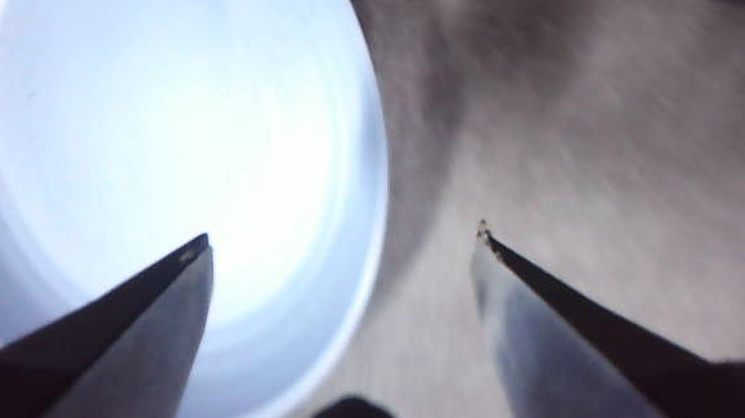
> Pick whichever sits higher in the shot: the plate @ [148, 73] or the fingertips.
the plate @ [148, 73]
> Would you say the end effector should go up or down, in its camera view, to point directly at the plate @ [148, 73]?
up
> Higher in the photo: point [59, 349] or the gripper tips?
the gripper tips
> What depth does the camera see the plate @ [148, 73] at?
20.1 centimeters
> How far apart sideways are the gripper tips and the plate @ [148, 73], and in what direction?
left: 6.8 centimeters
